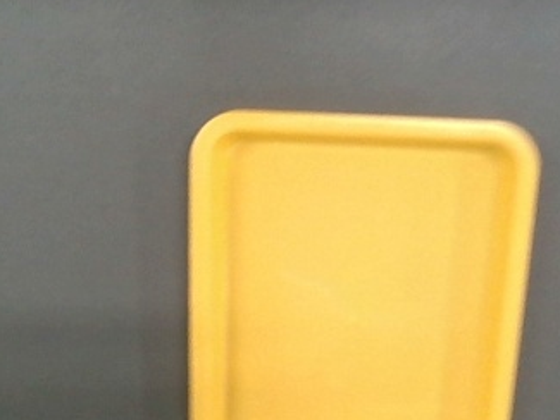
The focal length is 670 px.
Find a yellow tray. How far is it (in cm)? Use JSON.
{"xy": [359, 243], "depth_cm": 55.0}
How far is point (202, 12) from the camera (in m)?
0.51
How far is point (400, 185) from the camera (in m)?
0.54
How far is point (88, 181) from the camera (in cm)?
54.4
